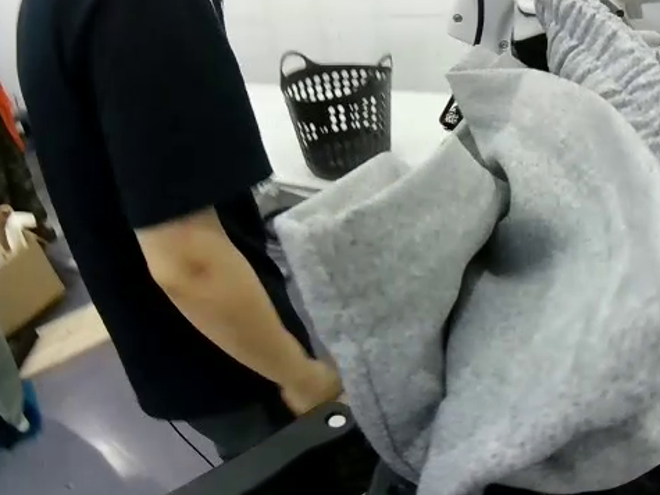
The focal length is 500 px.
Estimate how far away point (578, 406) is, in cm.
6.4
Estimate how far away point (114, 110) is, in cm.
39.2
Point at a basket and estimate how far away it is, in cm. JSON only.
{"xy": [336, 102], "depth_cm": 98.2}
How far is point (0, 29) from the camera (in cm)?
338.2
